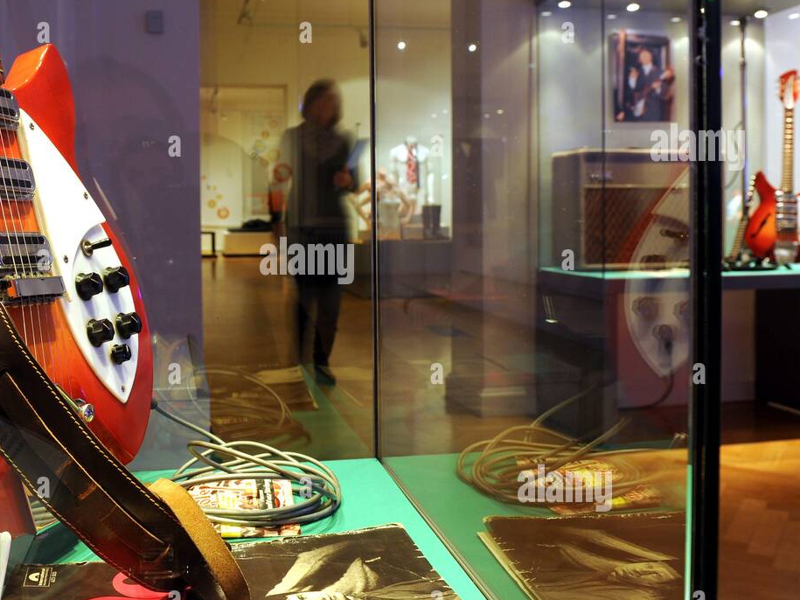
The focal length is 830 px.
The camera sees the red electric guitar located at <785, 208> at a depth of 170 inches.
